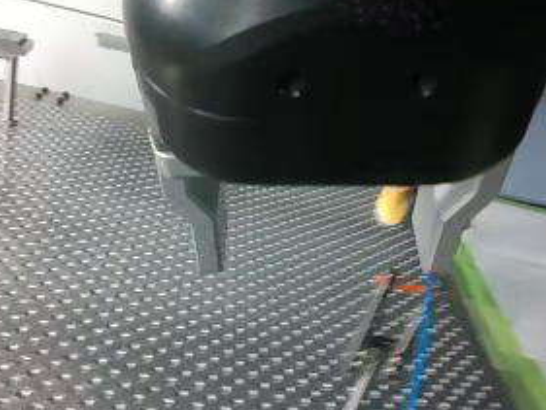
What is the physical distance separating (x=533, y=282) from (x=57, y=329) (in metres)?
0.568

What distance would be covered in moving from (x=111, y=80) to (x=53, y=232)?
2.748 feet

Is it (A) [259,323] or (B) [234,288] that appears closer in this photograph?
(A) [259,323]

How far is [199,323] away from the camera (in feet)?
1.583

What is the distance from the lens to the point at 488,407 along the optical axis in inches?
19.06

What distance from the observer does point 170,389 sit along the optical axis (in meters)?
0.410

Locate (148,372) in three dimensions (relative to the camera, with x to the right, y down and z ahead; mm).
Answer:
(-89, 120, 421)

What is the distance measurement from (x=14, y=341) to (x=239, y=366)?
0.164m

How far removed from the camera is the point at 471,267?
2.323ft

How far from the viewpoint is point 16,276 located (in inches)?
18.84

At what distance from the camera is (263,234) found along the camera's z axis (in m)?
0.649

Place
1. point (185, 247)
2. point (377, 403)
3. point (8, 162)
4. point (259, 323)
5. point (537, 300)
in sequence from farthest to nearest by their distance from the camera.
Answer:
point (537, 300) > point (8, 162) > point (185, 247) > point (259, 323) > point (377, 403)

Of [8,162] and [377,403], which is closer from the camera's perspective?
[377,403]

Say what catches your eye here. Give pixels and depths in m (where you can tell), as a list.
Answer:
- blue cable (420, 362)
- orange-tipped clip (399, 284)
- flat-headed post (8, 67): 0.699 m

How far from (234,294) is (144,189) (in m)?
0.202

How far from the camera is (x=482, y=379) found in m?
0.515

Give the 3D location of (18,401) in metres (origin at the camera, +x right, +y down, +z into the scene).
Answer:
(-0.160, 0.124, 0.371)

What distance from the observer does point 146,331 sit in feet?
1.504
